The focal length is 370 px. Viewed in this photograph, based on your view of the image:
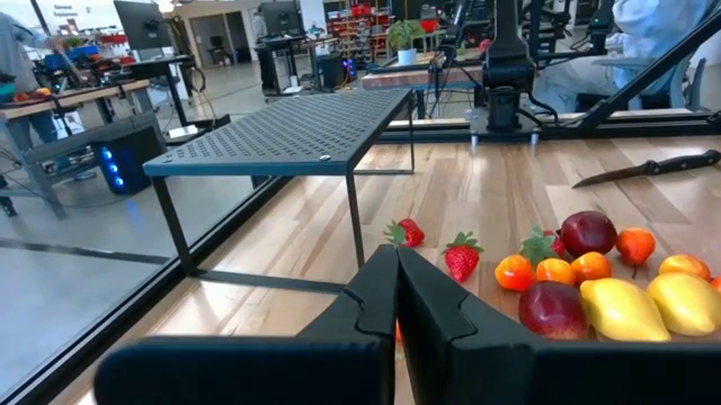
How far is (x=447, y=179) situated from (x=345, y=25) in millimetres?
3993

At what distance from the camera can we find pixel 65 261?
7.180 ft

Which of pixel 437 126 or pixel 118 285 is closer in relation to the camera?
pixel 437 126

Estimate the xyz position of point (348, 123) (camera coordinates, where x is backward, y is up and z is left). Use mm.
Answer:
(-420, 95, 16)

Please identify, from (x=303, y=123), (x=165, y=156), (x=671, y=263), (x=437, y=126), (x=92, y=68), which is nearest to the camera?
(x=671, y=263)

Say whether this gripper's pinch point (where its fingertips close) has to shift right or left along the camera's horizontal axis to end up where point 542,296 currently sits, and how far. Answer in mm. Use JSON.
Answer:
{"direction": "right", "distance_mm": 127}

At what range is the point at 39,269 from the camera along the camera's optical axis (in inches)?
84.42

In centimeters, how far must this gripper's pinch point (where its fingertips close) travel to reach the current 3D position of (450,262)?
27.3

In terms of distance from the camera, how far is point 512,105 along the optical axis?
701 mm

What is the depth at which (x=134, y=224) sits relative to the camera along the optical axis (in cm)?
254.3

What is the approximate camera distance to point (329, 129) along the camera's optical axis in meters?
0.40

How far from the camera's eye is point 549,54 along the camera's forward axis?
2.13m

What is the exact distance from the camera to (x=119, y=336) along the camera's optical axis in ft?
1.14

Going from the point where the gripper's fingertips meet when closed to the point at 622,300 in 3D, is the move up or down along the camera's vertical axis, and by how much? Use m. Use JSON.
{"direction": "down", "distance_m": 0.051}

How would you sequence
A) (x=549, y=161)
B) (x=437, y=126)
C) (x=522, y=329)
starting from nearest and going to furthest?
(x=522, y=329) < (x=549, y=161) < (x=437, y=126)

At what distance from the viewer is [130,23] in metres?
3.22

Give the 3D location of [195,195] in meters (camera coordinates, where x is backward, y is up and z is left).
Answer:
(-2.860, 0.084, 1.316)

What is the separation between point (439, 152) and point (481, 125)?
12.5cm

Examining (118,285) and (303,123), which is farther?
(118,285)

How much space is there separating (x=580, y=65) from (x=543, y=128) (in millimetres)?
1542

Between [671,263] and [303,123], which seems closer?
[671,263]

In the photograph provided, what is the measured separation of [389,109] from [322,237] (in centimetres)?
18.3

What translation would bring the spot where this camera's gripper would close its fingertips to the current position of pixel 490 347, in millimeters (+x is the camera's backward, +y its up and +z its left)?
(55, -2, -9)

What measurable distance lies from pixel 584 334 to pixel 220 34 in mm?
4962

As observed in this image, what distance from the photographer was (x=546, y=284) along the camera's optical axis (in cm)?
28.7

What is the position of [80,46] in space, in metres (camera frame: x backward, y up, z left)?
(-3.207, 1.418, 2.510)
